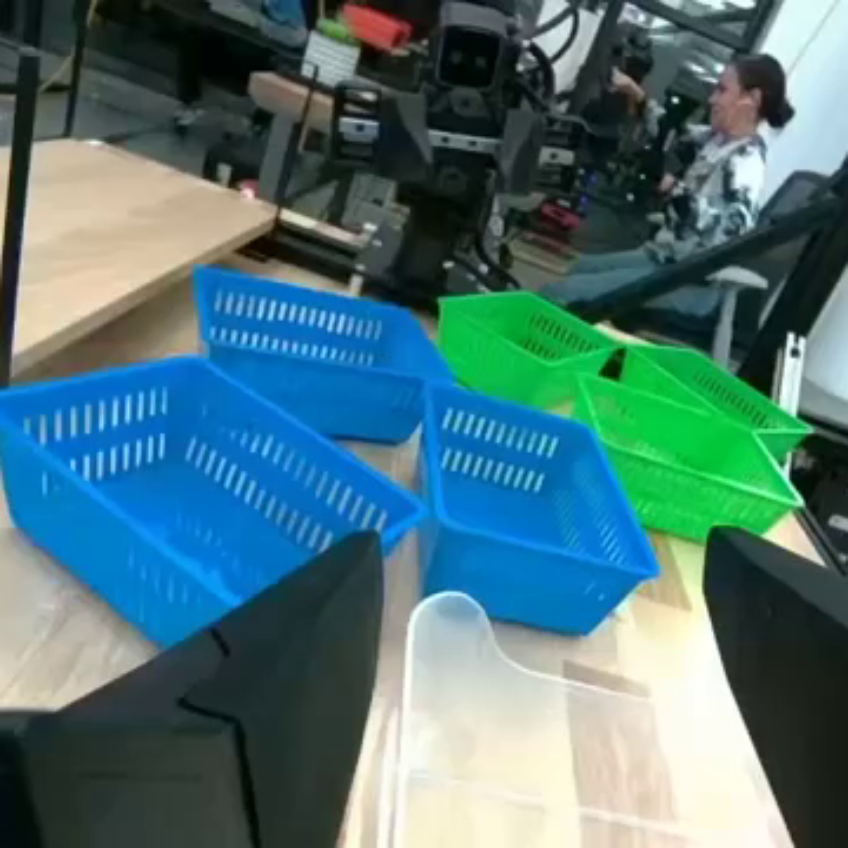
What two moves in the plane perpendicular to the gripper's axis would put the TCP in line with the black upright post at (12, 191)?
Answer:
left 19.6 cm / up 4.2 cm
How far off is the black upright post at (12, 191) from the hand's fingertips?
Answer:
29.9 cm
